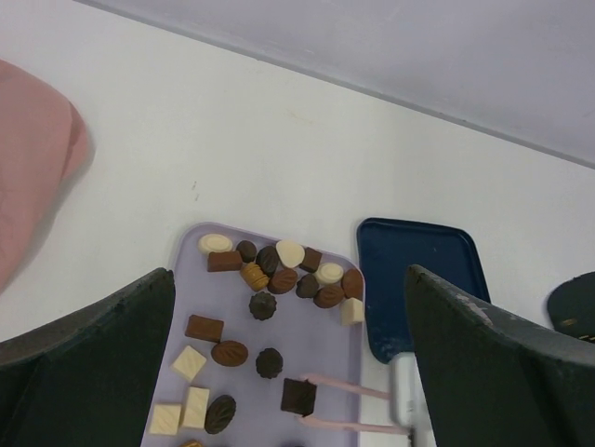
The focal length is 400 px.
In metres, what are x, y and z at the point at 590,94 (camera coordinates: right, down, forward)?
(0.485, -0.213, 0.663)

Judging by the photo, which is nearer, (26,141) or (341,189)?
(26,141)

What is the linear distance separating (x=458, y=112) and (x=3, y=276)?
2.280 ft

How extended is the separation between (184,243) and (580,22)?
607 millimetres

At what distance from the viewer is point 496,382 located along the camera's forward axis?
8.1 cm

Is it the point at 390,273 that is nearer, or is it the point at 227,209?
the point at 227,209

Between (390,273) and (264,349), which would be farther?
(390,273)

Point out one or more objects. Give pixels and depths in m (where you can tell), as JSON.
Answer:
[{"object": "flat dark blue lid", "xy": [393, 270], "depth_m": 0.515}, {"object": "dark square chocolate", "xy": [298, 396]}]

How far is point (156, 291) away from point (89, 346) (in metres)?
0.04

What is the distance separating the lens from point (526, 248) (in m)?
0.62

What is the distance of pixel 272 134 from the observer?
0.55m

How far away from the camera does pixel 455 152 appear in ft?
2.17

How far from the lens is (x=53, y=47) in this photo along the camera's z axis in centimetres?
48.9

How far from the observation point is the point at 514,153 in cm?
71.7

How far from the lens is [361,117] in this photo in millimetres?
622

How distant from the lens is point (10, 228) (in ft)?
1.16

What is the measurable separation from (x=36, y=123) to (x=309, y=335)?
0.35 m

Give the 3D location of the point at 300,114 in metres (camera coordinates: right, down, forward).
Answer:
(0.004, -0.158, 0.582)
